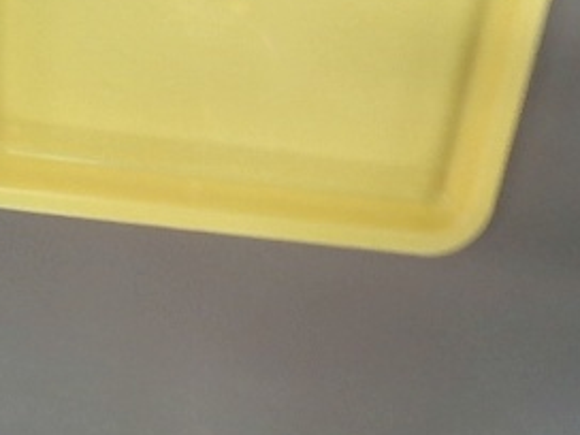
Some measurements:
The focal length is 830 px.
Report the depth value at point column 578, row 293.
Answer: 56.8 cm
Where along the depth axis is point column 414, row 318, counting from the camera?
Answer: 57.3 cm
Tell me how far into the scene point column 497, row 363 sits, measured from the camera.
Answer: 59.2 cm
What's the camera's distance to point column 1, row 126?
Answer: 50.2 cm
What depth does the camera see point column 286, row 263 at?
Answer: 55.1 cm
